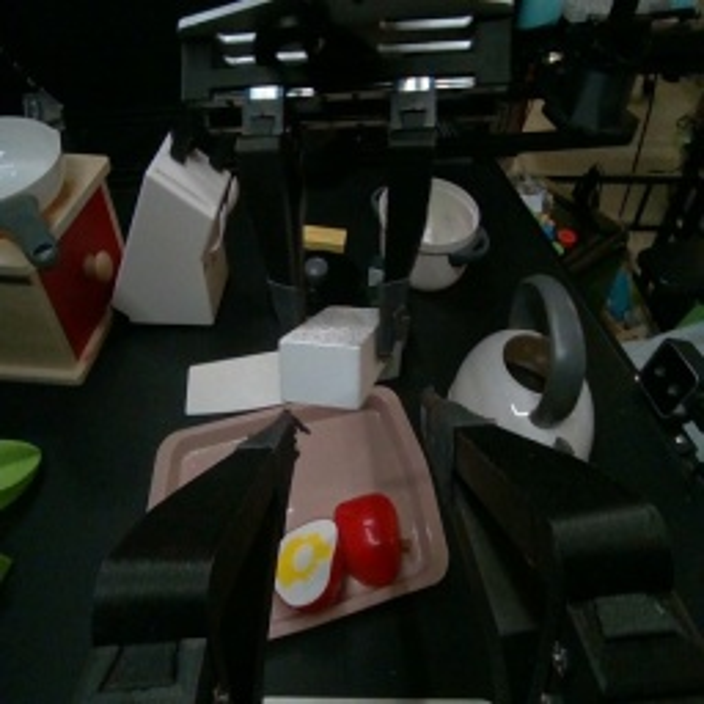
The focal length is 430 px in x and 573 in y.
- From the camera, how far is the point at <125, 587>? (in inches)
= 2.7
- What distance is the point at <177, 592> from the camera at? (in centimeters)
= 6.9
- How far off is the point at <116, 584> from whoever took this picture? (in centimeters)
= 7.0
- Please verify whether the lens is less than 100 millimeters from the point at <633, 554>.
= Yes
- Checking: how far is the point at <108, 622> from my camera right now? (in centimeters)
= 6.8
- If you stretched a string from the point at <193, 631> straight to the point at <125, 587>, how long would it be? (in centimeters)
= 1.3
